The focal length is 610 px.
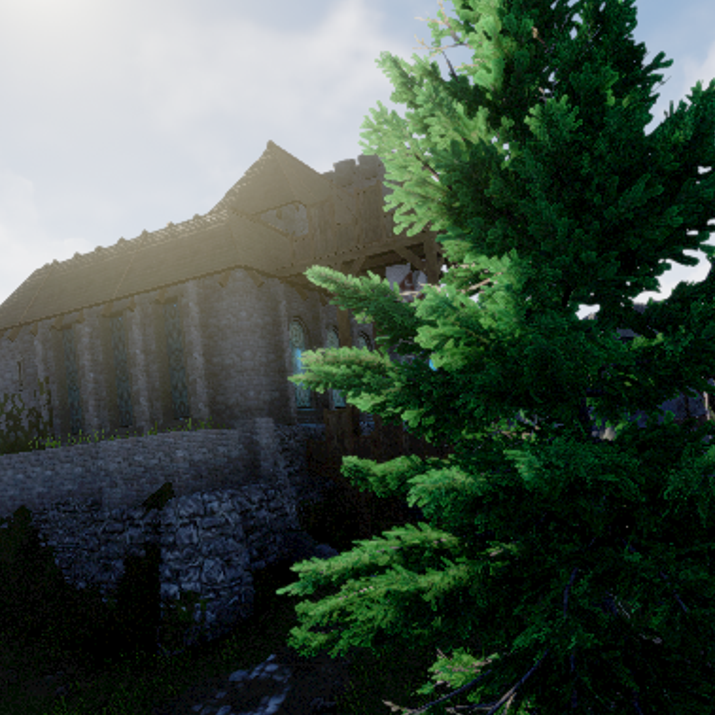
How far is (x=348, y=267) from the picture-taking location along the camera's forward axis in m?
25.2

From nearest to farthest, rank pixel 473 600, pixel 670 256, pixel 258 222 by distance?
pixel 473 600, pixel 670 256, pixel 258 222

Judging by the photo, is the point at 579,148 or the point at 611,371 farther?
the point at 611,371

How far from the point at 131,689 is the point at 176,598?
2489 millimetres

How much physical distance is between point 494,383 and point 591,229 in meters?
1.22

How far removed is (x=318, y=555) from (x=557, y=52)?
1796 centimetres

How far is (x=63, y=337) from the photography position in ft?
92.1

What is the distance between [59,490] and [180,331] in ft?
24.5

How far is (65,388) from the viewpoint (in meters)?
27.7

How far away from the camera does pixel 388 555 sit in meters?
4.36

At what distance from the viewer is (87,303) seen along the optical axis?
87.8 feet

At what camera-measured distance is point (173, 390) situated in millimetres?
24842

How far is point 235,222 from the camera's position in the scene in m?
25.8

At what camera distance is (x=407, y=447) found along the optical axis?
21759 millimetres

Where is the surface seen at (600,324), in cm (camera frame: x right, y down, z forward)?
(218, -28, 532)

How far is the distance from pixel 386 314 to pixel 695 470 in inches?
109

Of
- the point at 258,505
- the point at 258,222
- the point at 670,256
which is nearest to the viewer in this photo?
the point at 670,256

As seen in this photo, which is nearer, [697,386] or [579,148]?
[579,148]

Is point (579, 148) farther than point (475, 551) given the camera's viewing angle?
No

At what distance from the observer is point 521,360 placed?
3.85 metres

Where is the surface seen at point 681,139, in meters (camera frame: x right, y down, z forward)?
(2.00, -1.32, 3.76)

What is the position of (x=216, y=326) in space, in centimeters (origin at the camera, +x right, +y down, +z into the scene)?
(-533, -105, 2394)

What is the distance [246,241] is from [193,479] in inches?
421
